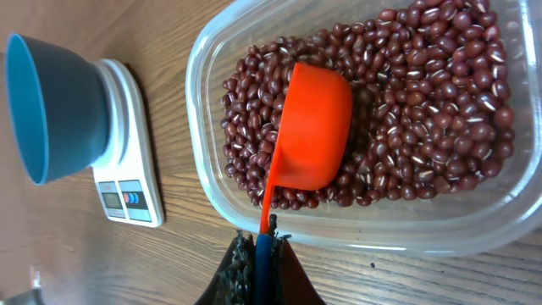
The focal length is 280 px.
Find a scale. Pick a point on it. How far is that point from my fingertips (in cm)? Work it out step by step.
Where the fingertips would meet: pixel (268, 252), depth ≈ 9.5 cm
Scale: pixel (123, 169), depth ≈ 34.7 cm
Ahead = object depth - fingertip depth = 34.7 - 9.5 = 25.2 cm
Right of the fingertips ≈ -18.5 cm
Down from the fingertips ≈ -1.2 cm
Straight-line distance = √(ahead² + right² + down²) = √(25.2² + (-18.5)² + (-1.2)²) = 31.3 cm
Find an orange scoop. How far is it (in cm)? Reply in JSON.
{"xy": [317, 111], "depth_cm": 11.8}
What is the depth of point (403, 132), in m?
0.125
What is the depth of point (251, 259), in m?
0.075
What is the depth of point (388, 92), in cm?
12.8
